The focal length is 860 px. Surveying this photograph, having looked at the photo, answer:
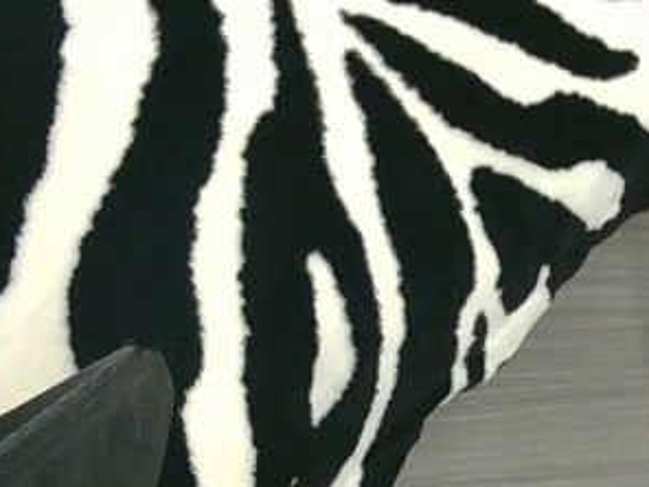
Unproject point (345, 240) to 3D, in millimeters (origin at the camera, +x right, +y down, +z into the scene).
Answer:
(8, -1, 303)

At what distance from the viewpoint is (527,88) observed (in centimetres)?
34.7

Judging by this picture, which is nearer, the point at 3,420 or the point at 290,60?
the point at 3,420

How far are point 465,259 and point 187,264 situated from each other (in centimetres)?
11.4

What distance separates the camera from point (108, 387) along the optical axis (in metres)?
0.128

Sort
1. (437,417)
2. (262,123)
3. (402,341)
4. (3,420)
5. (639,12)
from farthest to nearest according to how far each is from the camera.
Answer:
(437,417) → (639,12) → (402,341) → (262,123) → (3,420)

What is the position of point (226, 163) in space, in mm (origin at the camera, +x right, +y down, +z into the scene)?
(-31, -26, 288)

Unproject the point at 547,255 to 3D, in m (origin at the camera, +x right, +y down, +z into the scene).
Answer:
(0.100, 0.005, 0.378)

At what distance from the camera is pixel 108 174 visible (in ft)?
0.897

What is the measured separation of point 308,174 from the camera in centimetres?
29.9

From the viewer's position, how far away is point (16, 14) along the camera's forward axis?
286 mm

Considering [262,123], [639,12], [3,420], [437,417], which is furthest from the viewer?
[437,417]

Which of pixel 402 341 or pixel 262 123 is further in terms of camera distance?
pixel 402 341

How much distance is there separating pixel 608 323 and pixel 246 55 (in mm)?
275

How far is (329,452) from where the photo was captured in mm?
318

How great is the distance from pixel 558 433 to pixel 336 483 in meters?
0.158

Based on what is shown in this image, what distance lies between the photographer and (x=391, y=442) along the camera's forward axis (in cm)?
36.6

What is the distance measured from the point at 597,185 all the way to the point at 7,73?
0.799ft

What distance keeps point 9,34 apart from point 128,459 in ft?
0.623

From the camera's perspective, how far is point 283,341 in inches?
11.35

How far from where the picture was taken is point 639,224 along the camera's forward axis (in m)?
0.502

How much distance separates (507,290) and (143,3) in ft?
0.595

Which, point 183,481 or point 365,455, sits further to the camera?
point 365,455
